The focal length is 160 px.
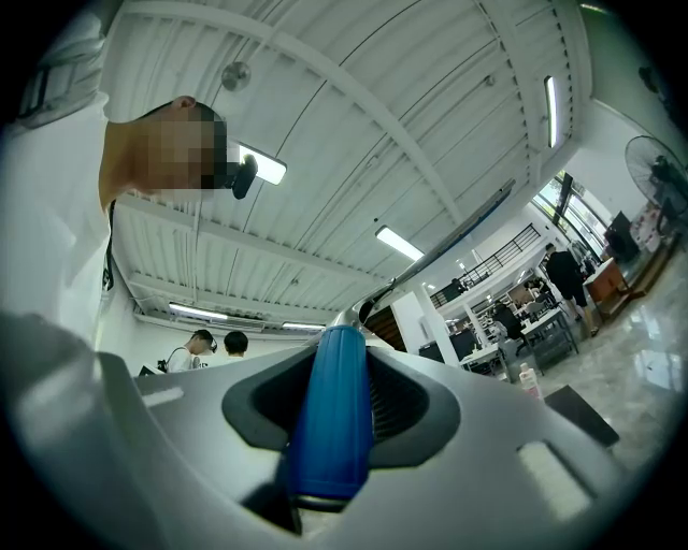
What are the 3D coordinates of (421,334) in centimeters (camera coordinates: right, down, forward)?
(219.1, 183.5, 419.0)

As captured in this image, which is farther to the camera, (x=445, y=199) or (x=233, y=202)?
(x=445, y=199)

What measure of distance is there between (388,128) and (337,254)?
6.130 feet

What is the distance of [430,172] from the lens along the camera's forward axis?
153.4 cm

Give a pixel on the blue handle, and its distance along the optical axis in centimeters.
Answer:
[331,420], 6.0 centimeters

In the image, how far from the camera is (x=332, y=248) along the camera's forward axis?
251.8cm

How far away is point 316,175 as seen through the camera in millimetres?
1553

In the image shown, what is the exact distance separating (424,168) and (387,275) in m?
2.414

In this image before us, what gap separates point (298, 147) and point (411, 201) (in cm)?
157.6

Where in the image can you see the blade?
[452, 242]

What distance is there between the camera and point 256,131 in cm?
106.0

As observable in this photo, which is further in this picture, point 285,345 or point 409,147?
point 285,345

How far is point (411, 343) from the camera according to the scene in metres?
3.696

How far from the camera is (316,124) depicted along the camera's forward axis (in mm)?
1146

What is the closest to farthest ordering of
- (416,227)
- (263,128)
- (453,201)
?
(263,128) < (453,201) < (416,227)

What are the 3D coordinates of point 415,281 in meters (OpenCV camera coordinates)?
(1.721, 0.285, 3.767)

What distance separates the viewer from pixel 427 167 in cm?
147.7

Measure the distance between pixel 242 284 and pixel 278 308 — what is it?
3.640ft

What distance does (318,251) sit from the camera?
8.201ft
